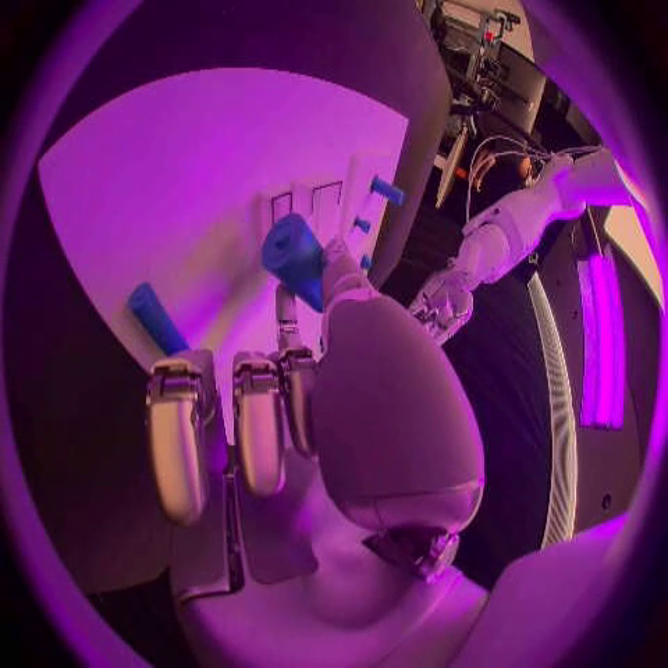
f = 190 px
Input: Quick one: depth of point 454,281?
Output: 31 cm
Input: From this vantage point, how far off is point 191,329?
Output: 11 cm
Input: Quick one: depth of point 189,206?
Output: 8 cm
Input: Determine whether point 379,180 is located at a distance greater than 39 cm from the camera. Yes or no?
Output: no
